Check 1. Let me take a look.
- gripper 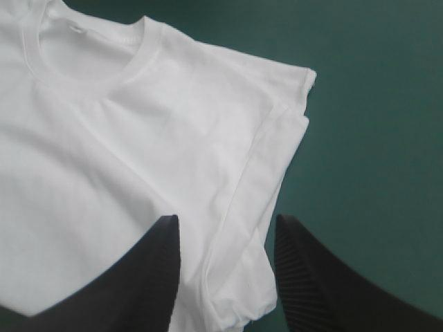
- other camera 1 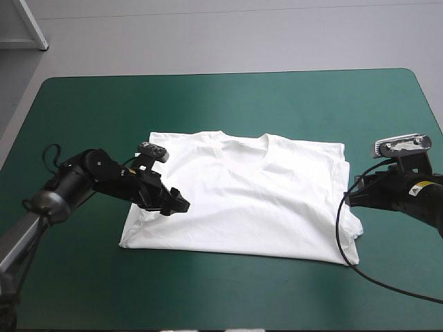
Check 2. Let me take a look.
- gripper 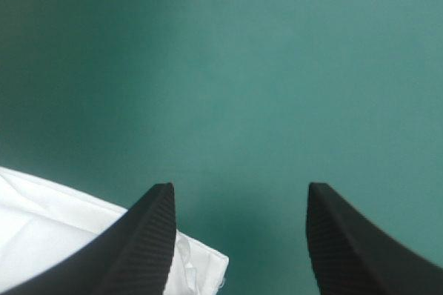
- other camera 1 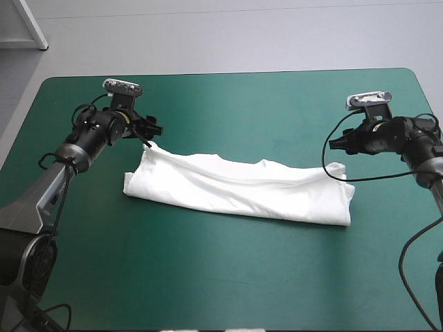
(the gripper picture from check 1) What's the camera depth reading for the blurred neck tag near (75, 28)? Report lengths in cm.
approximately 41.2 cm
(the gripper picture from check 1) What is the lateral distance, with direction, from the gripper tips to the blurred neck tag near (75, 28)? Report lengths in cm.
left: 17.5 cm
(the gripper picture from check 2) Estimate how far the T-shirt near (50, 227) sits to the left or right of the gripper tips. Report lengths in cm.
left: 11.5 cm
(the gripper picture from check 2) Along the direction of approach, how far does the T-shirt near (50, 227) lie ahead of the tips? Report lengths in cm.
approximately 8.5 cm
